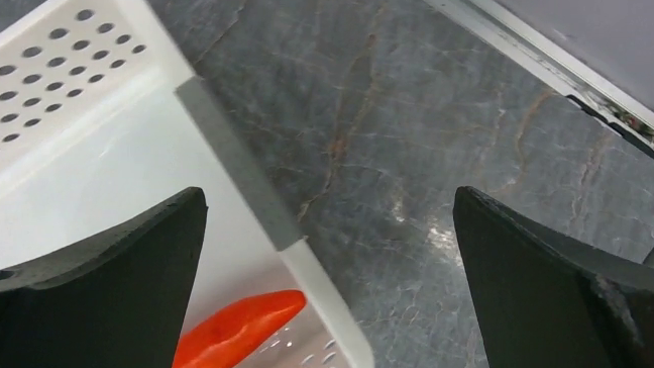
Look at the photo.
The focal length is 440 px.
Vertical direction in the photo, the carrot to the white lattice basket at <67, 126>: up.
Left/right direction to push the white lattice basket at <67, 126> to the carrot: right.
